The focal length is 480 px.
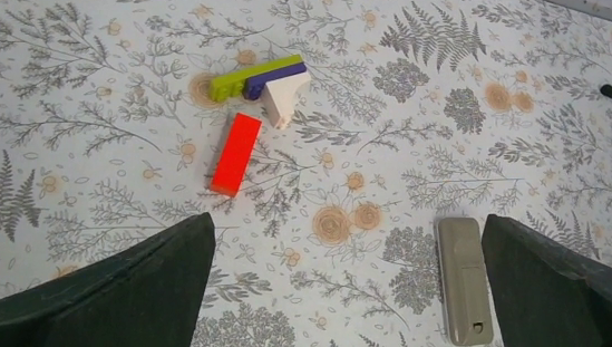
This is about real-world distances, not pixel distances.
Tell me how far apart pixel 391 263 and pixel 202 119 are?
0.239 metres

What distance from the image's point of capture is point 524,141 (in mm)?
587

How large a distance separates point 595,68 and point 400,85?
339mm

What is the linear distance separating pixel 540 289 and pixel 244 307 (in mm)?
369

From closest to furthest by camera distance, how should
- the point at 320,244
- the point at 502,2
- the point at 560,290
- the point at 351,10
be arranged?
the point at 560,290 → the point at 320,244 → the point at 351,10 → the point at 502,2

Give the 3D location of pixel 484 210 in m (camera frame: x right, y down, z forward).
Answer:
(0.208, 0.043, 0.540)

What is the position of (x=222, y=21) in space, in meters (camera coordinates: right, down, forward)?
(-0.087, -0.161, 0.518)

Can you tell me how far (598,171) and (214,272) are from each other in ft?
1.678

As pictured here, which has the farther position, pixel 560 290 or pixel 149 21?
pixel 149 21

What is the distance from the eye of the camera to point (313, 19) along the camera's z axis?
1.810 ft

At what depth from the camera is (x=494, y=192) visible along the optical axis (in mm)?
551

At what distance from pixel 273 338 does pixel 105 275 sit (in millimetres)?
363

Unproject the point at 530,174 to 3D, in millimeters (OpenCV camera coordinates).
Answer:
(281, 1, 573)

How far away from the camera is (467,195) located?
0.540m

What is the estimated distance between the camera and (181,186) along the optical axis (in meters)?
0.457

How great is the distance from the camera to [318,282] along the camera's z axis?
18.32 inches

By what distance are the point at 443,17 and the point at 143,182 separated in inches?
16.54

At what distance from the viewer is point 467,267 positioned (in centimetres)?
49.4

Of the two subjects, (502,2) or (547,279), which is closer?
(547,279)

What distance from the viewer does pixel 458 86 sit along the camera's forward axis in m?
0.582

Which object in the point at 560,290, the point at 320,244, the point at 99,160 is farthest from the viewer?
the point at 320,244

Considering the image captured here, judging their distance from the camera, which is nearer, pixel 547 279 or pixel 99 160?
pixel 547 279

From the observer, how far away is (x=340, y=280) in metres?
0.471
